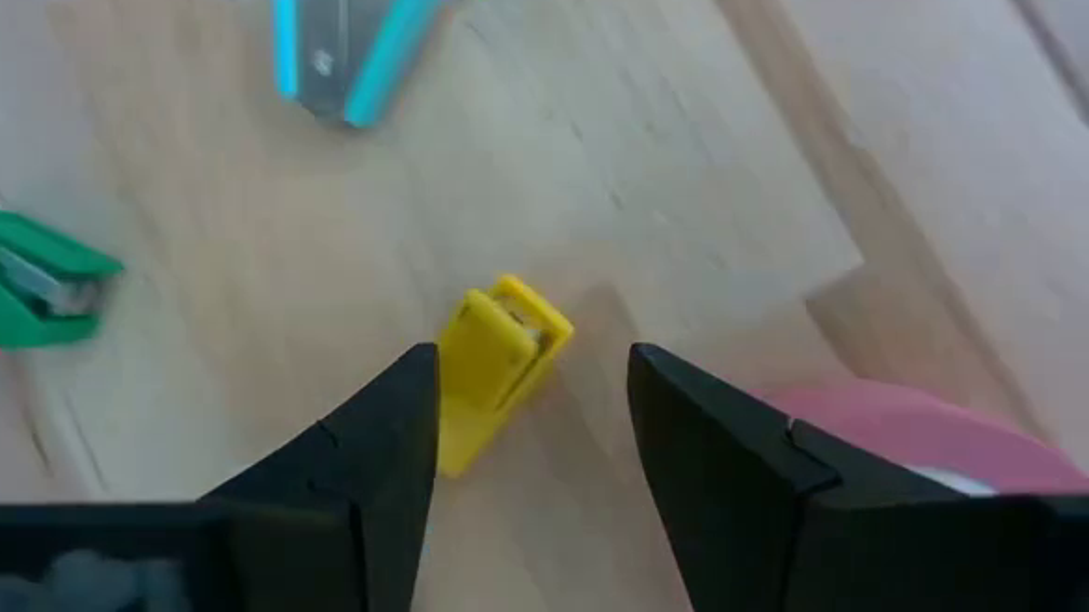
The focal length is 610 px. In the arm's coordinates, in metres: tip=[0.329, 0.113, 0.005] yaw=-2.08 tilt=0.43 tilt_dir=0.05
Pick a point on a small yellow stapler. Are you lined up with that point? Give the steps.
Small yellow stapler: pixel (507, 333)
Going straight down, the gripper lands at: (555, 370)
Error right in the picture ≈ -0.008 m
Error up in the picture ≈ 0.007 m
Picture right, in the arm's axes = (cos(yaw), sin(yaw)) = (cos(-2.08), sin(-2.08)) = (-0.487, -0.873)
Picture up, in the arm's axes = (-sin(yaw), cos(yaw)) = (0.873, -0.487)
Move = error right × picture right + error up × picture up = -0.008 × (-0.487, -0.873) + 0.007 × (0.873, -0.487) = (0.010, 0.004) m
New position = tip + move = (0.329, 0.113) + (0.010, 0.004) = (0.339, 0.117) m
Length of the move = √(0.010² + 0.004²) = 0.011 m
Lined up (within 0.02 m)? 0.011 < 0.02, so yes
